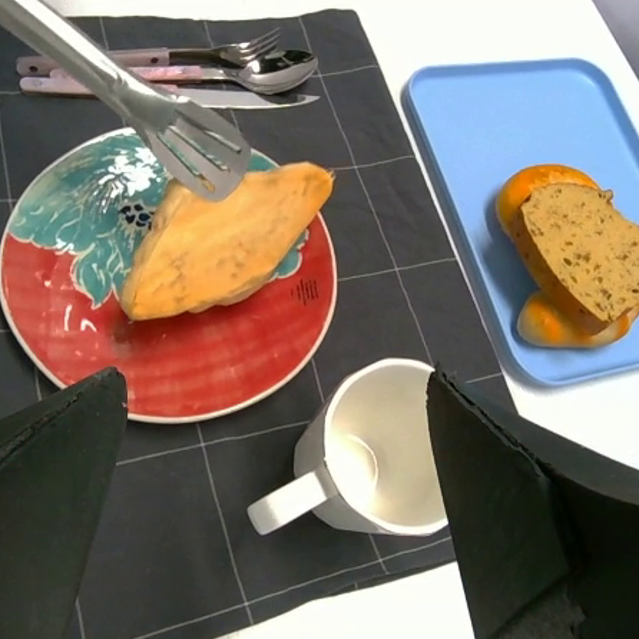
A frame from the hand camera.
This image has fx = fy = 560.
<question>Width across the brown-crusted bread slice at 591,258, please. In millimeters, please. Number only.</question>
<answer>108</answer>
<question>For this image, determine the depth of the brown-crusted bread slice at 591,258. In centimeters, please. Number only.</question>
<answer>40.2</answer>
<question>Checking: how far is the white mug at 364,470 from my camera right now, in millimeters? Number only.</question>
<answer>358</answer>
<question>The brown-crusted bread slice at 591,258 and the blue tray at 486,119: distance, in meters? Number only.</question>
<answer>0.183</answer>
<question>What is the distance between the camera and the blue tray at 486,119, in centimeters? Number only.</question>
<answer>51.3</answer>
